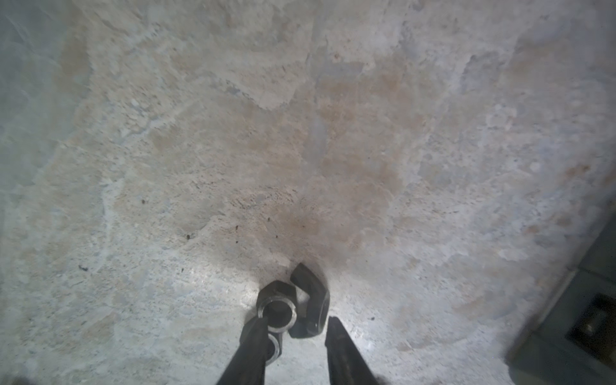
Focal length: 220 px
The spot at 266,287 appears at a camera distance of 113 millimetres.
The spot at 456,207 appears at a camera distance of 111 millimetres.
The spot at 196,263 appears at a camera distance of 113 millimetres.
